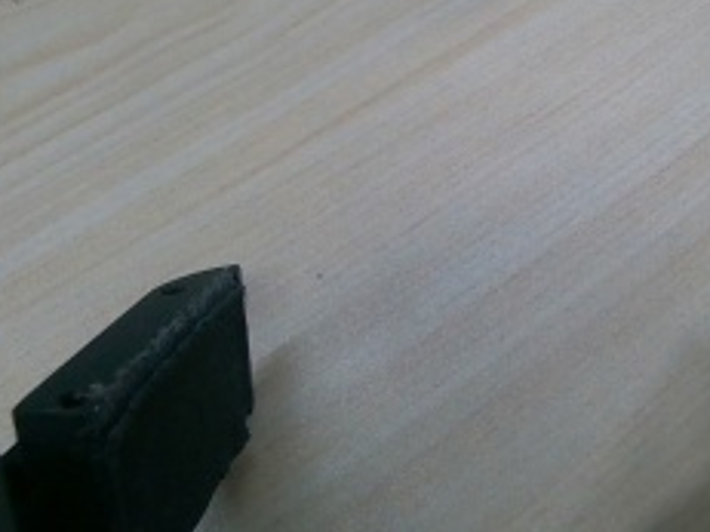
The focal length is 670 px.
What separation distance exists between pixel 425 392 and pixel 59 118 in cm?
9.2

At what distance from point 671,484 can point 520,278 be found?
0.133ft

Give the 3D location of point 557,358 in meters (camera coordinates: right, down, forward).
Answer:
(0.033, 0.015, 0.105)

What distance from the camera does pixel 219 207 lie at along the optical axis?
128mm

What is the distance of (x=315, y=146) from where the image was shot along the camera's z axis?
131mm

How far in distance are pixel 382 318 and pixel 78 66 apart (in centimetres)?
8.7

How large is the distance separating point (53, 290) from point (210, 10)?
6.9 centimetres

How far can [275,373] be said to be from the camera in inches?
4.39

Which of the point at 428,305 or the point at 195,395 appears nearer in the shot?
the point at 195,395

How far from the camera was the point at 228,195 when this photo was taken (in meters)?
0.128

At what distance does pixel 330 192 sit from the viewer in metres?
0.126

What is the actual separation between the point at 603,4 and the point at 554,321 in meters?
0.076

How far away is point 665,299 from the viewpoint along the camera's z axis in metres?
0.106

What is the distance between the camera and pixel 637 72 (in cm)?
12.9

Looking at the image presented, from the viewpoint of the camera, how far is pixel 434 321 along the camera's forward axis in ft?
0.365

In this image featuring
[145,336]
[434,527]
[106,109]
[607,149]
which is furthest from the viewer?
[106,109]

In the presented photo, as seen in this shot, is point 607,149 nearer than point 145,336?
No

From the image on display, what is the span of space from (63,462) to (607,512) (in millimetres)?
72

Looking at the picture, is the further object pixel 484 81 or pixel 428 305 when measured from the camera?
pixel 484 81

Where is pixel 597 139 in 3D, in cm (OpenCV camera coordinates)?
(4.7, -2.4, 12.3)

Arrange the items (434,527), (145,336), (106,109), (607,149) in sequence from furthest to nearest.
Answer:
(106,109), (607,149), (434,527), (145,336)

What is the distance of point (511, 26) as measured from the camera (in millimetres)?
138

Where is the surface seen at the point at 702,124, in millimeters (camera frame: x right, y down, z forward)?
(68, -28, 121)
